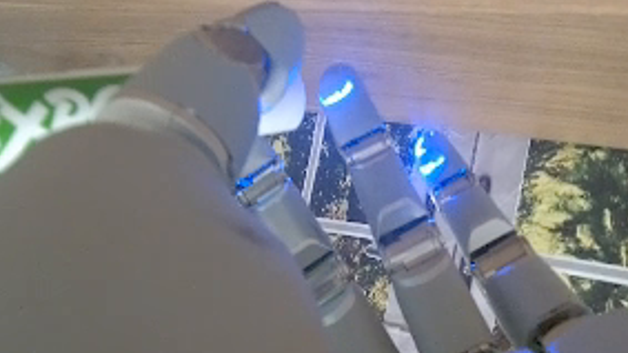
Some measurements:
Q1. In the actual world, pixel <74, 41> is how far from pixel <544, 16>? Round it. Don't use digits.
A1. Forty-seven centimetres

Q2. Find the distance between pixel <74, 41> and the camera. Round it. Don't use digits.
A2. Fifty-seven centimetres

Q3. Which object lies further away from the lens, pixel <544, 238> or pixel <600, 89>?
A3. Pixel <544, 238>

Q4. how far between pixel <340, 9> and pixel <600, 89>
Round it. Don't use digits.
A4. Seventeen centimetres

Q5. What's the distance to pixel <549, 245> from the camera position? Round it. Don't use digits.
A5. Thirty-eight centimetres

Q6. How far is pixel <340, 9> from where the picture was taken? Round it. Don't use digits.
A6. Thirty-three centimetres

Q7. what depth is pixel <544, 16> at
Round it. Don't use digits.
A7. Twenty-seven centimetres

